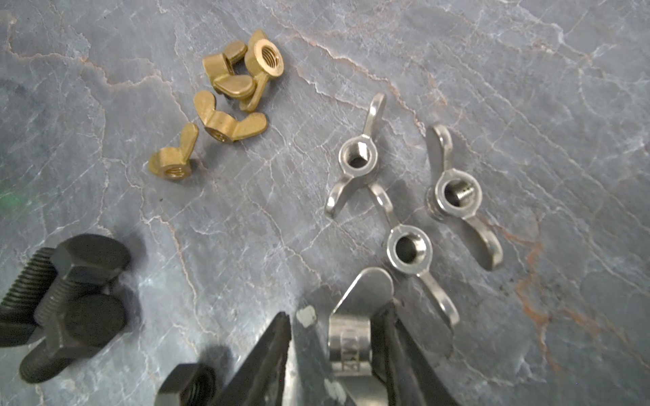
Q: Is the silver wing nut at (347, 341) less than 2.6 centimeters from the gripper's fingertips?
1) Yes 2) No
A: 1)
